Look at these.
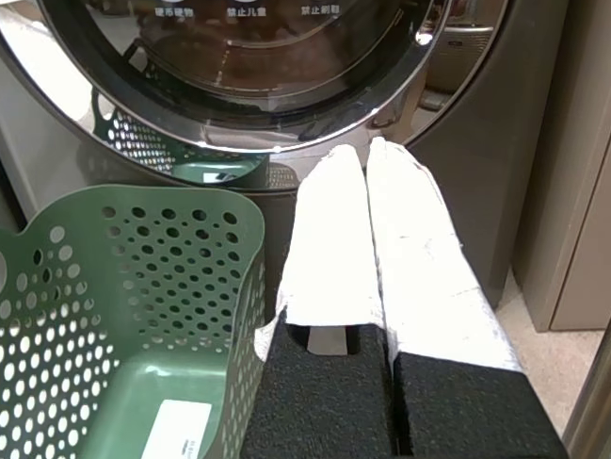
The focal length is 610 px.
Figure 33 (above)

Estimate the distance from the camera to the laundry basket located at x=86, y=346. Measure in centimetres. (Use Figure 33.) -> 82.4
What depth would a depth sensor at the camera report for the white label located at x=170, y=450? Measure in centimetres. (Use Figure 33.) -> 82.9
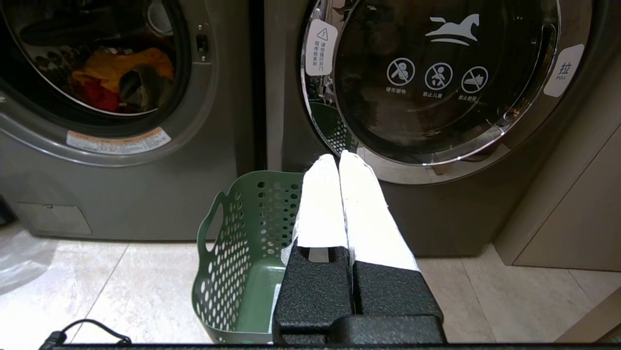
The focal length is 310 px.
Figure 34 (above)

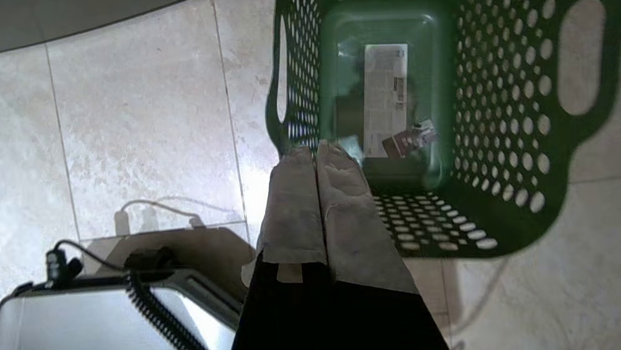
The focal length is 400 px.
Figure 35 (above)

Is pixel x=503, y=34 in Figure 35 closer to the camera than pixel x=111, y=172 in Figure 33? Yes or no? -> Yes.
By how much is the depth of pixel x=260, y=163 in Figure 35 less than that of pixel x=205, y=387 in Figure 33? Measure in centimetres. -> 19.1
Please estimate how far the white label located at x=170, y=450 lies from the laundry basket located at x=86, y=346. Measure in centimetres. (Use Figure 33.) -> 17.5
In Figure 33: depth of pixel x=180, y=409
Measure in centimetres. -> 87.0
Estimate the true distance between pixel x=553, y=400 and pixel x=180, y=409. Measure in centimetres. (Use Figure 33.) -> 51.5
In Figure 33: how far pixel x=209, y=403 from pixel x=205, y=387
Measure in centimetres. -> 2.9
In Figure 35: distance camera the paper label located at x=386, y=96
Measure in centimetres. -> 68.3
